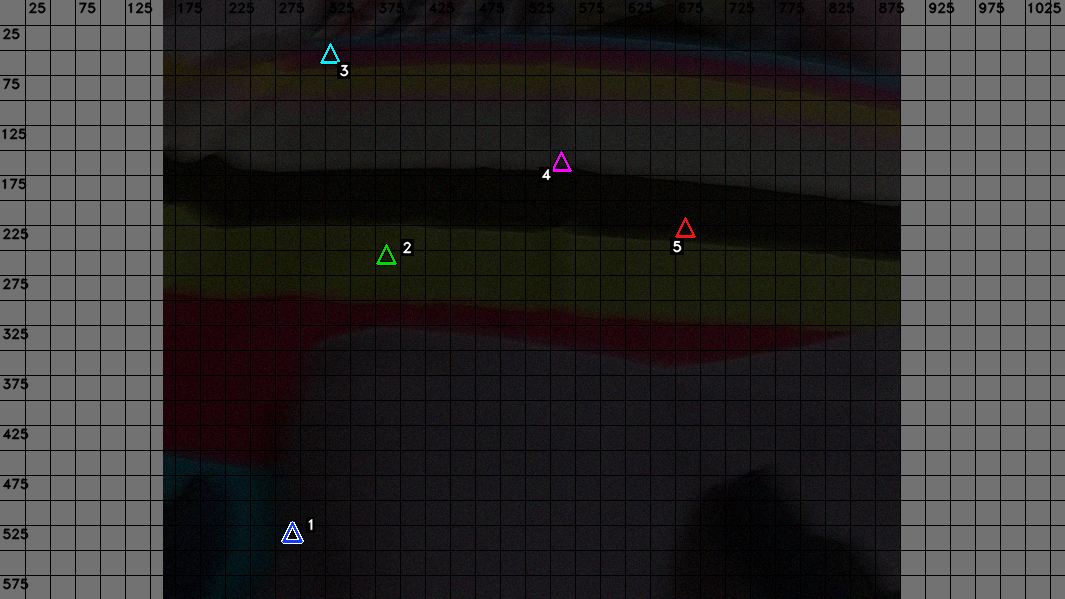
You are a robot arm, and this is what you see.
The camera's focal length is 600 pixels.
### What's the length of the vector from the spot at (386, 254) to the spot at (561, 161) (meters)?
0.097 m

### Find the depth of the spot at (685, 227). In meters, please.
0.238 m

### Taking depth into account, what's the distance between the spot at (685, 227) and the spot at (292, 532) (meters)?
0.186 m

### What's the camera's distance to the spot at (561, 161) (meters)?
0.271 m

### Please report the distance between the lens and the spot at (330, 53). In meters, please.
0.377 m

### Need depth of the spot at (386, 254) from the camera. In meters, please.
0.219 m

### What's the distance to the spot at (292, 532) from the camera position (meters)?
0.110 m

